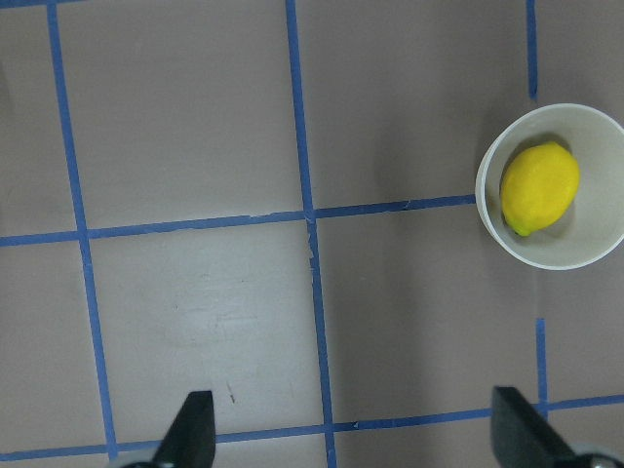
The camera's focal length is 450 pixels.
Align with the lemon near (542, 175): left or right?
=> That's right.
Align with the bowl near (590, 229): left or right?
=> That's right.
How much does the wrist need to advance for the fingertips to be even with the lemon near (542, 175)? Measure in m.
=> Approx. 0.27 meters.
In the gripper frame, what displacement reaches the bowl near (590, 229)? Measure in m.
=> It's 0.26 meters to the right, 0.03 meters up and 0.30 meters forward.
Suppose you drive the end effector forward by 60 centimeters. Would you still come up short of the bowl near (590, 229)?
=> nope
